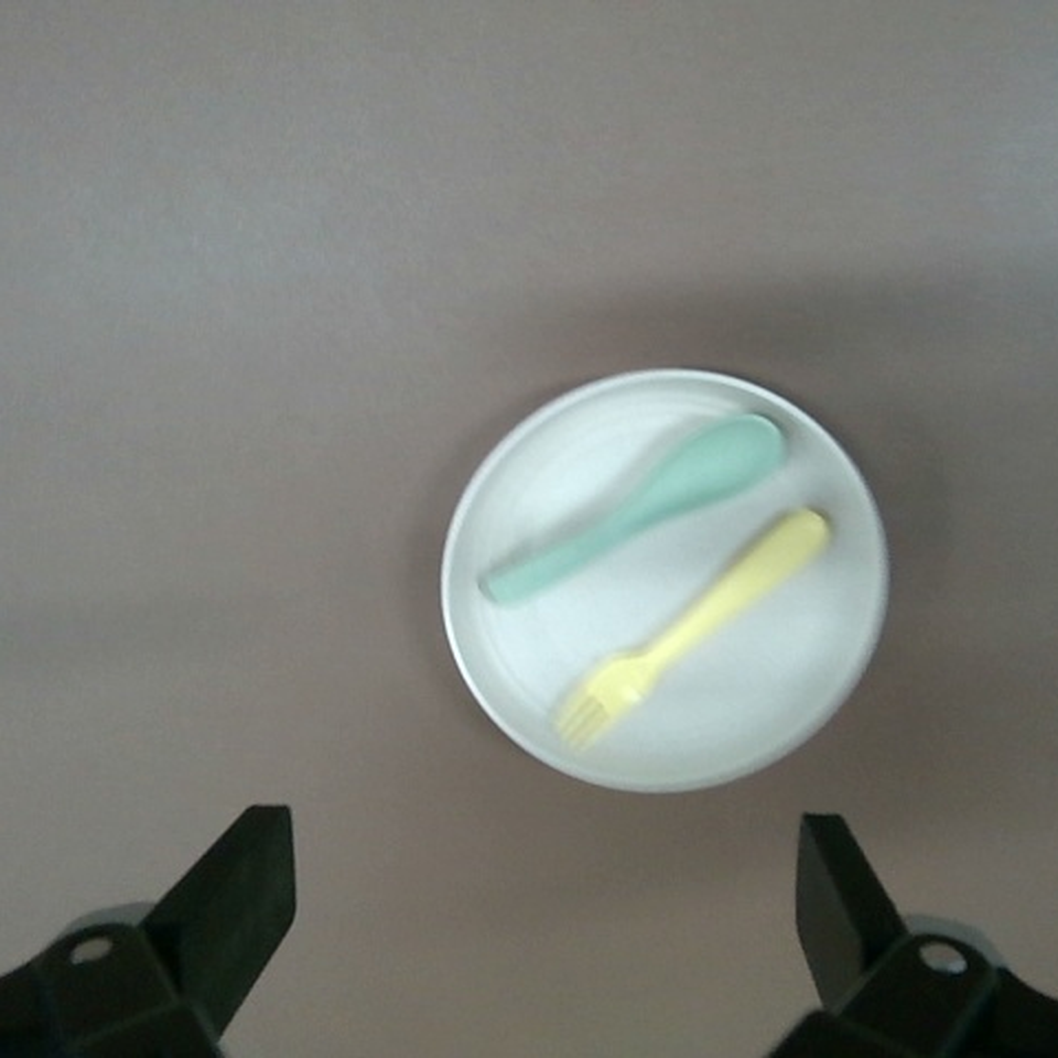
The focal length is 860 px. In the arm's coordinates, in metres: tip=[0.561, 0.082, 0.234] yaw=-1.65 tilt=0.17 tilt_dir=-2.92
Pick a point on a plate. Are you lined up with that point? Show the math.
Plate: pixel (739, 708)
Going straight down, the gripper lands at: (552, 551)
Gap right in the picture ~ 0.088 m
Gap up in the picture ~ -0.085 m
Picture right, in the arm's axes = (cos(yaw), sin(yaw)) = (cos(-1.65), sin(-1.65)) = (-0.079, -0.997)
Picture up, in the arm's axes = (-sin(yaw), cos(yaw)) = (0.997, -0.079)
Move = gap right * picture right + gap up * picture up = 0.088 * (-0.079, -0.997) + (-0.085) * (0.997, -0.079) = (-0.092, -0.081) m
New position = tip + move = (0.561, 0.082) + (-0.092, -0.081) = (0.469, 0.001) m
Length of the move = sqrt((-0.092)**2 + (-0.081)**2) = 0.123 m
Lined up (within 0.02 m)? 0.123 >= 0.02, so no
